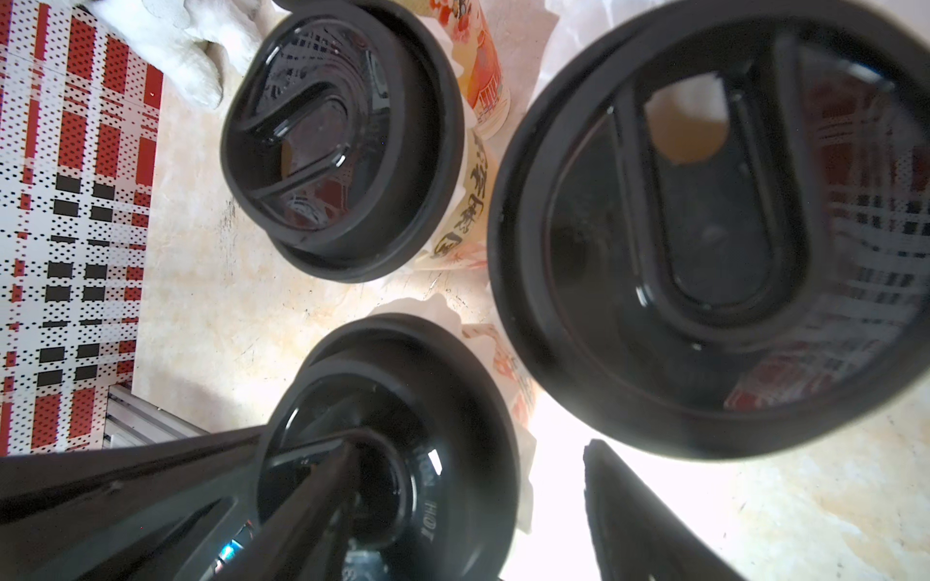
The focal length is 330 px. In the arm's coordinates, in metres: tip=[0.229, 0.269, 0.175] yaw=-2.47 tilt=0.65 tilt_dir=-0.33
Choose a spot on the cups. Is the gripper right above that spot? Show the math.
Cups: pixel (472, 201)
Spot straight below the gripper: (470, 471)
Error right in the image ≈ -0.012 m
Error up in the image ≈ 0.085 m
Image right, in the arm's axes = (cos(yaw), sin(yaw)) = (cos(-2.47), sin(-2.47)) = (-0.783, -0.622)
Image up, in the arm's axes = (-sin(yaw), cos(yaw)) = (0.622, -0.783)
Move = error right · image right + error up · image up = -0.012 · (-0.783, -0.622) + 0.085 · (0.622, -0.783) = (0.062, -0.059) m
New position = tip + move = (0.229, 0.269) + (0.062, -0.059) = (0.291, 0.210) m
Distance to move = √(0.062² + (-0.059)²) = 0.086 m
Lined up (within 0.02 m)? 0.086 ≥ 0.02, so no
